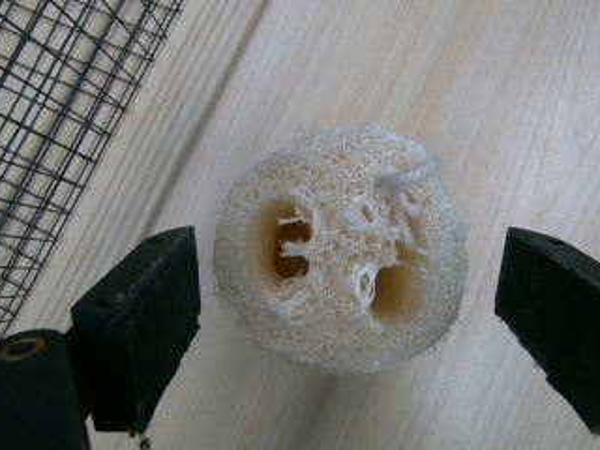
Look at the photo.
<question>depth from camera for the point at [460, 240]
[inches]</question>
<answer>3.5 in</answer>
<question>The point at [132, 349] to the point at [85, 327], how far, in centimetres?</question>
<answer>0.8 cm</answer>
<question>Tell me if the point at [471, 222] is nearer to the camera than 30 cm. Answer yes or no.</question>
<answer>Yes</answer>
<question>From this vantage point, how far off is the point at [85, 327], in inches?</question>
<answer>2.6 in</answer>
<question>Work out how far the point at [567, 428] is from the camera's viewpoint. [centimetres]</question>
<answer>15.7 cm</answer>
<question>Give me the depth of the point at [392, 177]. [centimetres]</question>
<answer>8.9 cm</answer>
